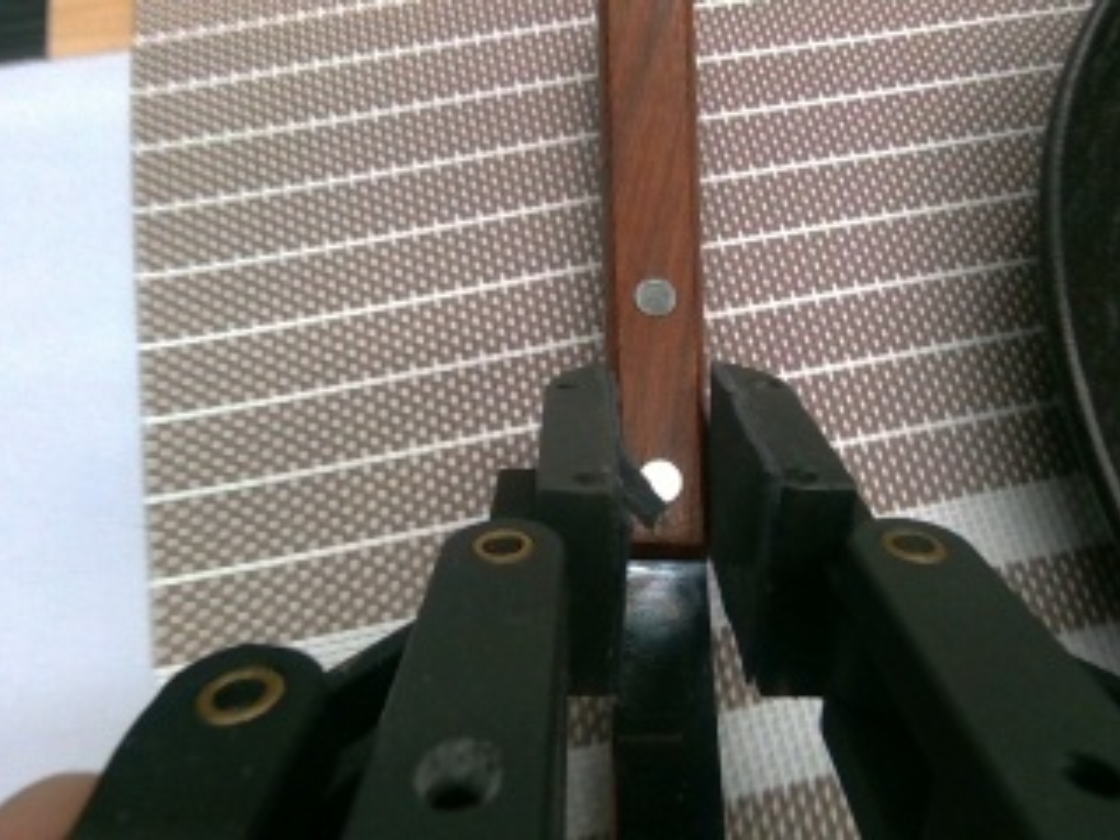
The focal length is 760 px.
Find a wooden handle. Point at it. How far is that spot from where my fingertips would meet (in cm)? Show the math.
Where the fingertips would meet: pixel (652, 434), depth ≈ 11.2 cm
Wooden handle: pixel (649, 225), depth ≈ 10.2 cm
Ahead = object depth - fingertip depth = 10.2 - 11.2 = -1.0 cm
Right of the fingertips ≈ -0.1 cm
Down from the fingertips ≈ -2.8 cm
Distance = sqrt(ahead^2 + right^2 + down^2) = sqrt((-1.0)^2 + (-0.1)^2 + (-2.8)^2) = 3.0 cm
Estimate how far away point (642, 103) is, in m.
0.109
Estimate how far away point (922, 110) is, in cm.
14.0
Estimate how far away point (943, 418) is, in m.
0.122
